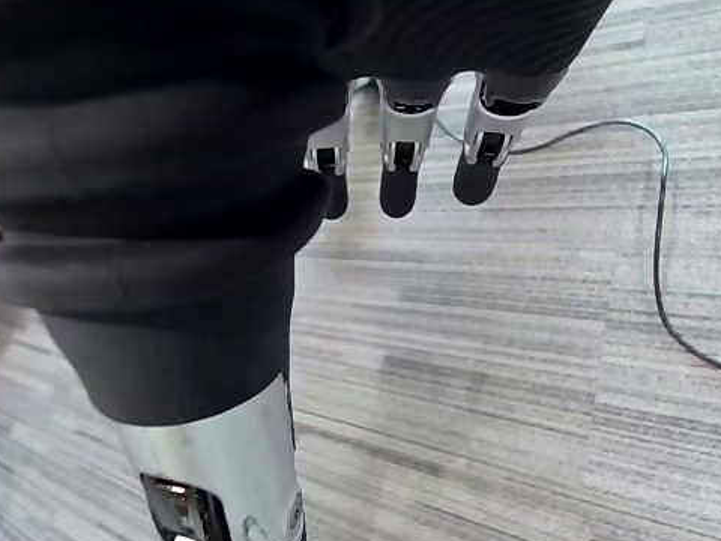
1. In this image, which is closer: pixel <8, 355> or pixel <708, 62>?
pixel <708, 62>
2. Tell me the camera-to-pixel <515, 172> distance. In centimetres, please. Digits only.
73.5
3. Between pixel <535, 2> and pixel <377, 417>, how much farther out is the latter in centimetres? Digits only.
58.9
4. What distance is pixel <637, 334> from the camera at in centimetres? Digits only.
57.0
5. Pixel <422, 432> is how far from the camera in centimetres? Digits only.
62.3
